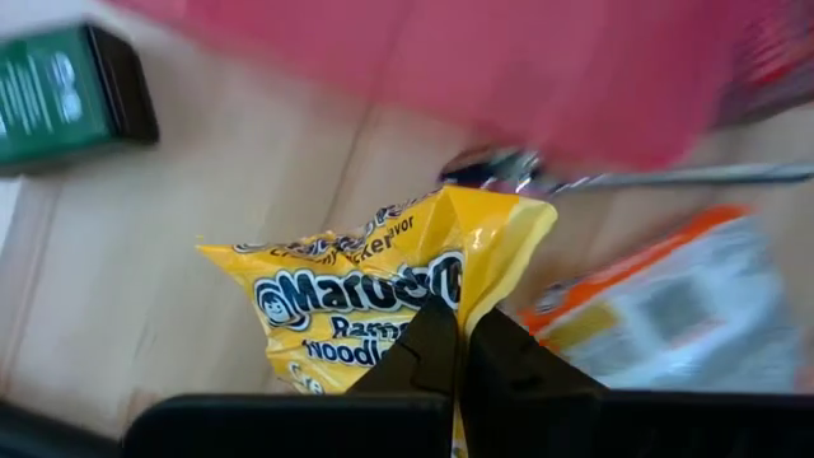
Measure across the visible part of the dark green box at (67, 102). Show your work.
True size ≈ 5.9 cm
Edges: (50, 29), (81, 158)
Size in pixels = √((81 − 50)² + (158 − 29)²) = 133 px
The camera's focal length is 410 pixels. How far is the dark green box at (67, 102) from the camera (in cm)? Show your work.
Distance = focal length × true size ÷ size in pixels = 410 × 5.9 ÷ 133 = 18.2 cm
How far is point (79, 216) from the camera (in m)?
0.226
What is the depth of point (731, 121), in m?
0.217
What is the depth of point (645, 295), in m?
0.190
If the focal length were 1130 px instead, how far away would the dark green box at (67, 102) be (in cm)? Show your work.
Distance = focal length × true size ÷ size in pixels = 1130 × 5.9 ÷ 133 = 50.1 cm
